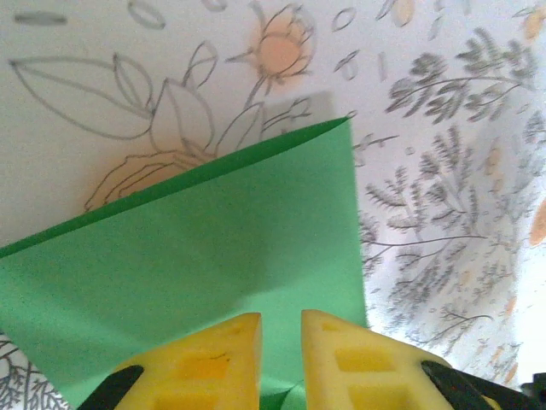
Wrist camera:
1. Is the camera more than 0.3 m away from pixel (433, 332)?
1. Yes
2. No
2
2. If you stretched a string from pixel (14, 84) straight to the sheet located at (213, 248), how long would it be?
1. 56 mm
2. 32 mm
1
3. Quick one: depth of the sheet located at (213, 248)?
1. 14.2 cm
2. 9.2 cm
2
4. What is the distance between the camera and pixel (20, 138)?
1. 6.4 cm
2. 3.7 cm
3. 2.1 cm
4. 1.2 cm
1
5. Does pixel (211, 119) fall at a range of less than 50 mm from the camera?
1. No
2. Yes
1
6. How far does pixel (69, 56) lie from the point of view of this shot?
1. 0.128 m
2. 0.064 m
2
